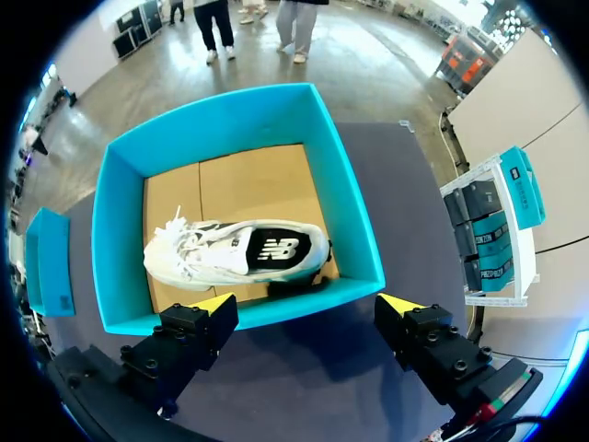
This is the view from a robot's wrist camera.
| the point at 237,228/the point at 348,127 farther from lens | The point at 348,127. |
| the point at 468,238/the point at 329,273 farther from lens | The point at 468,238. |
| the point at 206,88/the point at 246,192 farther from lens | The point at 206,88. |
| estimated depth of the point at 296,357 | 28 cm. |
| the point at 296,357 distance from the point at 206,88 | 206 cm. |
